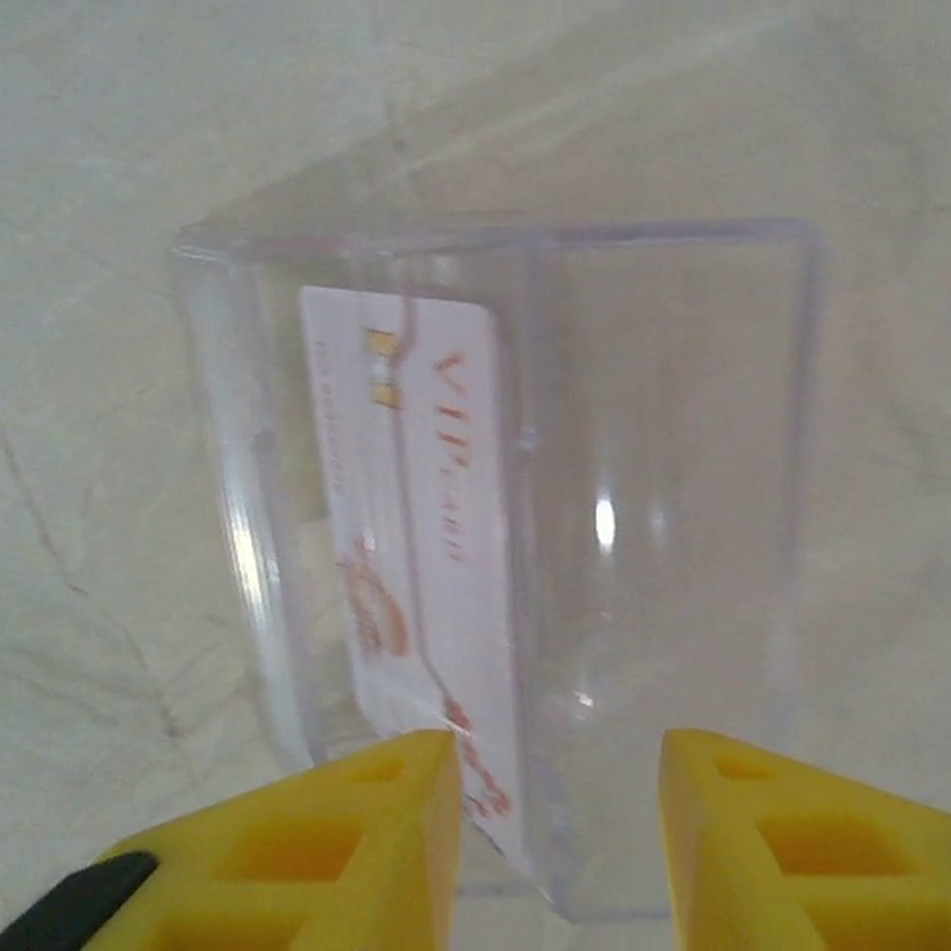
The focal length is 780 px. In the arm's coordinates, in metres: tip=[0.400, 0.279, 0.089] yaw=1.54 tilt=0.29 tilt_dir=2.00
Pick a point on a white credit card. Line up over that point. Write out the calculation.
White credit card: at (419, 535)
Where the gripper would land: (522, 680)
Gap right in the picture ≈ -0.013 m
Gap up in the picture ≈ 0.017 m
Picture right, in the arm's axes = (cos(yaw), sin(yaw)) = (cos(1.54), sin(1.54)) = (0.031, 1.000)
Picture up, in the arm's axes = (-sin(yaw), cos(yaw)) = (-1.000, 0.031)
Move = gap right · picture right + gap up · picture up = -0.013 · (0.031, 1.000) + 0.017 · (-1.000, 0.031) = (-0.017, -0.012) m
Target = tip + move = (0.400, 0.279) + (-0.017, -0.012) = (0.383, 0.267) m
Length of the move = √((-0.017)² + (-0.012)²) = 0.021 m
Lined up before the move (within 0.02 m)? 0.021 ≥ 0.02, so no
